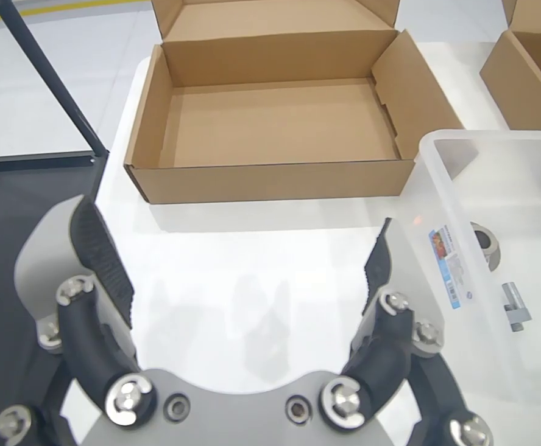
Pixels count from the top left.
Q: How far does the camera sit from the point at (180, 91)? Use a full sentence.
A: The point at (180, 91) is at a depth of 39.7 centimetres.
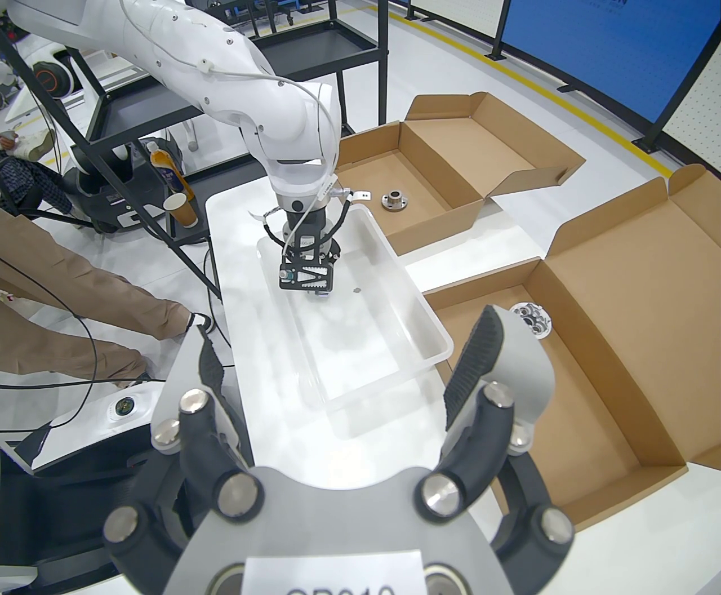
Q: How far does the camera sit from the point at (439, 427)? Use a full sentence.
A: The point at (439, 427) is at a depth of 37.2 centimetres.
